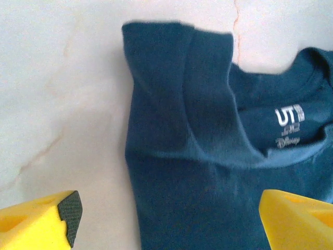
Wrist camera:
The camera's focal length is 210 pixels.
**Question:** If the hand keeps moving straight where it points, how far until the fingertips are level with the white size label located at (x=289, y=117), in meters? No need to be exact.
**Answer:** 0.06

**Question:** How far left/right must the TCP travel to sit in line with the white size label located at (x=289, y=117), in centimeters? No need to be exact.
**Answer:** right 8

